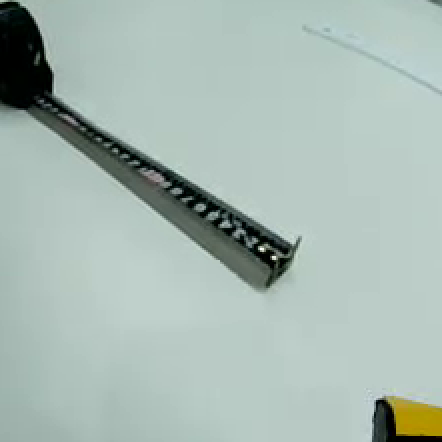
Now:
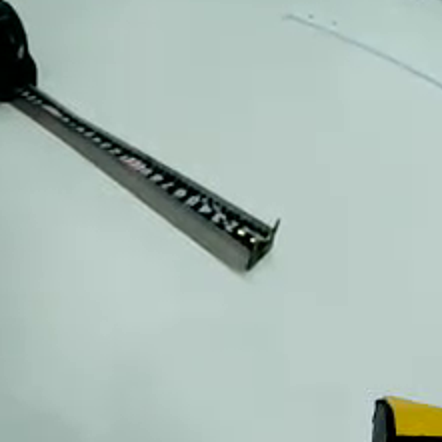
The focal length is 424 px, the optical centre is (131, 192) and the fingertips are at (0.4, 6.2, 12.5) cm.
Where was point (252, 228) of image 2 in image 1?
[272, 244]
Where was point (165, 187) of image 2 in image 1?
[184, 200]
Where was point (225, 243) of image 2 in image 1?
[244, 258]
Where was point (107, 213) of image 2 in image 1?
[122, 222]
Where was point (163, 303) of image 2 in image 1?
[181, 318]
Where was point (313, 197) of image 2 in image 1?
[330, 212]
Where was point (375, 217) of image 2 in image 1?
[391, 232]
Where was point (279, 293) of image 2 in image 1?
[296, 308]
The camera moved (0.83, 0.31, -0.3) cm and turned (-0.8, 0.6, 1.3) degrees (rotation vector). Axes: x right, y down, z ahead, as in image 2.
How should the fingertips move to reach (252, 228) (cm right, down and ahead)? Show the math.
In image 1: (272, 244)
Lens distortion: too large to triangulate
Depth by eye ~ 22.5 cm
Right of the camera ~ 6.6 cm
Down from the camera ~ 2.0 cm
From the fingertips = (right, down, depth) - fingertips = (6.6, 2.0, 22.5) - (0.4, 6.2, 12.5) = (6.2, -4.2, 10.0) cm
If I closed now, would that point be between the fingertips? no
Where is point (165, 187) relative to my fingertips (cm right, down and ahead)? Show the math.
In image 1: (184, 200)
Lens distortion: small
With the camera's turn undone = (184, 200) rotated by (0.8, -0.6, -1.3) degrees = (180, 193)
Shift in x = 180 - 165 = 15 px
Pixels from centre = 180 - 131 = 49 px
Depth = (focal length * move right - pixels from centre * move ahead) / shift = (424 * 0.83 - 49 * (-0.3)) / 15 = (351.92 - (-14.7)) / 15 = 366.62 / 15 = 24.4 cm
Right of the camera = (x - centre x) * depth / focal length = (165 - 131) * 24.4 / 424 = 2.0 cm
Down from the camera = (y - centre y) * depth / focal length = (187 - 192) * 24.4 / 424 = -0.3 cm
From the fingertips = (right, down, depth) - fingertips = (2.0, -0.3, 24.4) - (0.4, 6.2, 12.5) = (1.6, -6.5, 11.9) cm
If I closed now, would that point be between the fingertips? no
